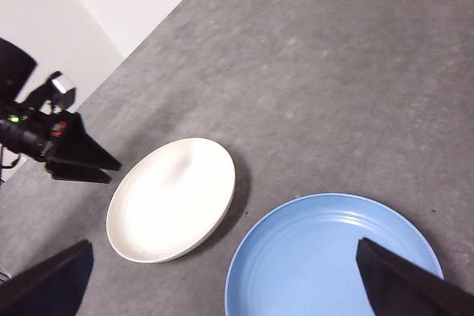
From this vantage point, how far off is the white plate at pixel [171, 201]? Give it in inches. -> 20.1 in
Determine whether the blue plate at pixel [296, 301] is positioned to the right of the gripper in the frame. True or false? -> true
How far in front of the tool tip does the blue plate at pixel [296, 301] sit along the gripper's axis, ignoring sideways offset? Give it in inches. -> 7.0 in
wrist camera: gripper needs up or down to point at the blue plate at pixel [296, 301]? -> down
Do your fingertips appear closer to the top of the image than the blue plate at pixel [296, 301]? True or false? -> true
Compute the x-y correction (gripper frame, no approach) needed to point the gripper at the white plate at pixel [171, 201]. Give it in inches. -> 3.0 in left, then 6.4 in down
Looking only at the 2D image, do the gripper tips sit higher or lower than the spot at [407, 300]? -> higher
